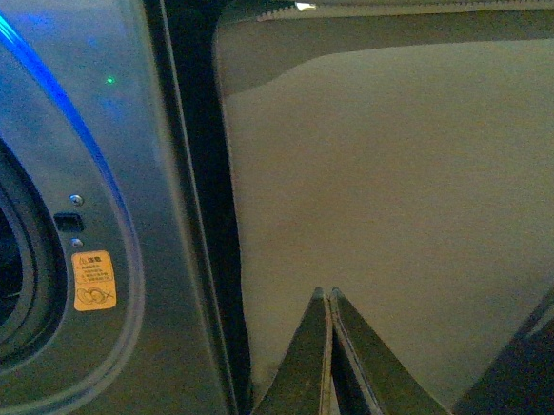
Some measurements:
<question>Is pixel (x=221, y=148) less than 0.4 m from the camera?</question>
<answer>yep</answer>
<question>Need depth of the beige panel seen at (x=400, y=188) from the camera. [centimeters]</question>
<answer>I'd estimate 27.3 cm.</answer>
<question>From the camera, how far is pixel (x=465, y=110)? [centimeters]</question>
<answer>Close to 24.4 cm.</answer>
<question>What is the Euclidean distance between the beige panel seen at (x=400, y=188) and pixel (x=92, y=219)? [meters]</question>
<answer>0.224 m</answer>
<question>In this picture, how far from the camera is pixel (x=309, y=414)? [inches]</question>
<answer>Close to 2.4 in.</answer>
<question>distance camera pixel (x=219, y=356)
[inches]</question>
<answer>Approximately 13.6 in.</answer>
